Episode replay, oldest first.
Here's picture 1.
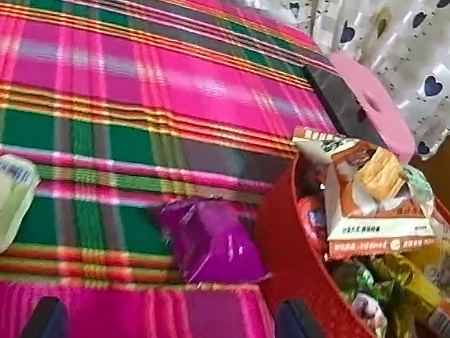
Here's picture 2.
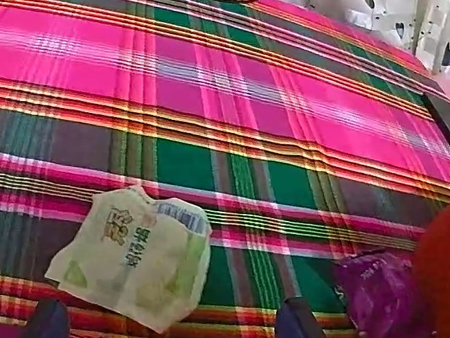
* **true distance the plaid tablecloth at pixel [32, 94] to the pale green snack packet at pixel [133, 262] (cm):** 14.7
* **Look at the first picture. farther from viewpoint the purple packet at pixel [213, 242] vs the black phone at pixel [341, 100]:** black phone
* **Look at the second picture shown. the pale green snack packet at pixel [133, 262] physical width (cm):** 6.2
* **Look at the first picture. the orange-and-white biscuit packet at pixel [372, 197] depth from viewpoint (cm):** 23.8
